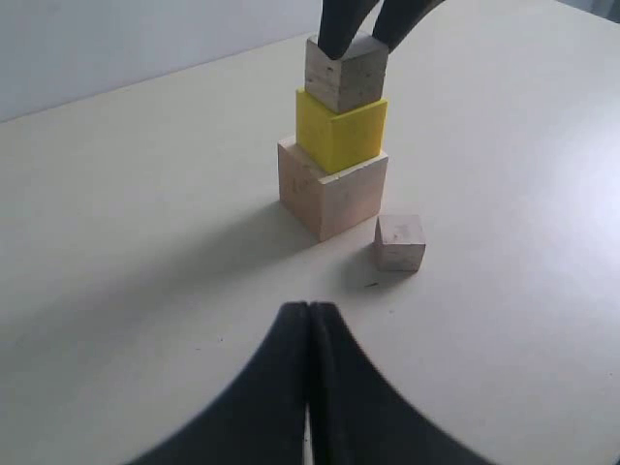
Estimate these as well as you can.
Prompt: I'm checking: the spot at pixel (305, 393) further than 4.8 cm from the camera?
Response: yes

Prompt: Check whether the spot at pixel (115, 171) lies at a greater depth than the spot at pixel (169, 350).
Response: yes

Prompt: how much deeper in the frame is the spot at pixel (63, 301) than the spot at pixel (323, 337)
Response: roughly 33.7 cm

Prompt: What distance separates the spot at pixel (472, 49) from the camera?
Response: roughly 80.6 cm

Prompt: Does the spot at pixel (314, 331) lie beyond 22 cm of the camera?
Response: no

